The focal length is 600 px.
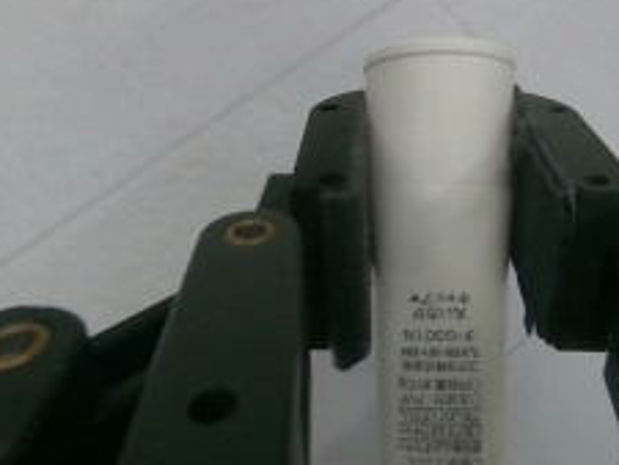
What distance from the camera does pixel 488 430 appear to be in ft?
0.324

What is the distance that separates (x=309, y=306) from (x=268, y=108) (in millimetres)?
80

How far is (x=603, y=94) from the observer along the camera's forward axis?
0.486 ft

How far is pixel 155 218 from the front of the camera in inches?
6.06

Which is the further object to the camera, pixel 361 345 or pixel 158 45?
pixel 158 45

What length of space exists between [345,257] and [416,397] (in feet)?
0.101

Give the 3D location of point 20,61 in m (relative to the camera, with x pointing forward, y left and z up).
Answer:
(0.168, 0.076, 0.046)

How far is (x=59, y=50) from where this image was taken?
16.8 centimetres

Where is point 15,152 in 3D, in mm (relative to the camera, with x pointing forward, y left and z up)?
(162, 74, 21)

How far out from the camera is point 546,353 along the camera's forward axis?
13.7cm

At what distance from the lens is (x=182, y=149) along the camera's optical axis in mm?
157

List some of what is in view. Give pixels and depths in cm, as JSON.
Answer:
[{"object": "white tube", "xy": [438, 284], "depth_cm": 9.9}]

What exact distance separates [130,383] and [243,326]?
0.019 m

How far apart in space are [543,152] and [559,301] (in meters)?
0.023

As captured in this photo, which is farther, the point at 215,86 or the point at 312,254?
the point at 215,86

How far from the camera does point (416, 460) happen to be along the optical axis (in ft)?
0.327

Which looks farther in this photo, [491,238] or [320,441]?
[320,441]

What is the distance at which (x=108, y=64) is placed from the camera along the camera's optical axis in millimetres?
165
